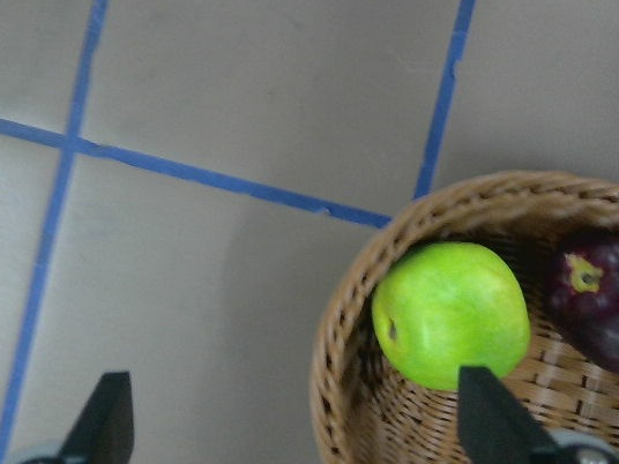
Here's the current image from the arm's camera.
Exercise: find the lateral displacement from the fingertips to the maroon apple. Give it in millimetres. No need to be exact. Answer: 171 mm right
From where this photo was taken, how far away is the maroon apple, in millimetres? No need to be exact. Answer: About 296 mm
